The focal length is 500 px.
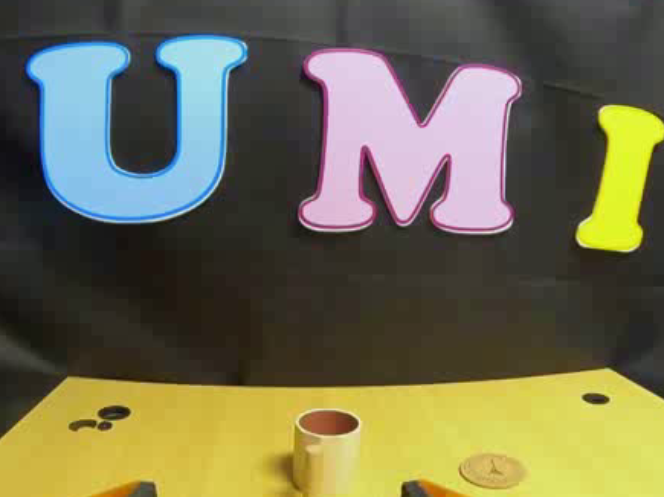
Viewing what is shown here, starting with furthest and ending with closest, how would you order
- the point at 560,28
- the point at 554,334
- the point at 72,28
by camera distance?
the point at 554,334 → the point at 560,28 → the point at 72,28

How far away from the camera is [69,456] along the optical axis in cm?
52.4

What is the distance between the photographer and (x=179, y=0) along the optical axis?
23.94 inches

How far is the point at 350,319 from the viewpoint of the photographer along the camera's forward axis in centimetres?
79.1

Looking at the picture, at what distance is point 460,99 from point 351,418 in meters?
0.546

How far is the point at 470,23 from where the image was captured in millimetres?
683

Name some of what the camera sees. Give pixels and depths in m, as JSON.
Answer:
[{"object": "coaster", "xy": [492, 470], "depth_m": 0.569}, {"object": "cup", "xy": [325, 452], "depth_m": 0.496}, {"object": "desktop", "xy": [211, 445], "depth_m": 0.606}]

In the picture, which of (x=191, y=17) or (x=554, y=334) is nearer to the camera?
(x=191, y=17)

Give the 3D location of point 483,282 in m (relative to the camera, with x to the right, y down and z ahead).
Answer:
(0.260, 0.064, 0.808)

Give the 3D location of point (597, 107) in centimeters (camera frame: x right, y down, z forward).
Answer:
(47.6, -28.8, 74.9)

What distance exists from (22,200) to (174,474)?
510 millimetres

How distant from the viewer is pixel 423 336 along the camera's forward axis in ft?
2.697

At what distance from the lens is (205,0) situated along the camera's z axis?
0.615m

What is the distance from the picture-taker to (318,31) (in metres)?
0.655

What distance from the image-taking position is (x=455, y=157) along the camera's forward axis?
0.737 m

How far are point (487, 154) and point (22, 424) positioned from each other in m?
0.864

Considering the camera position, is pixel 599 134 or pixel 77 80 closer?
pixel 77 80

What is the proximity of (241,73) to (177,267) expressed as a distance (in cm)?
34.4
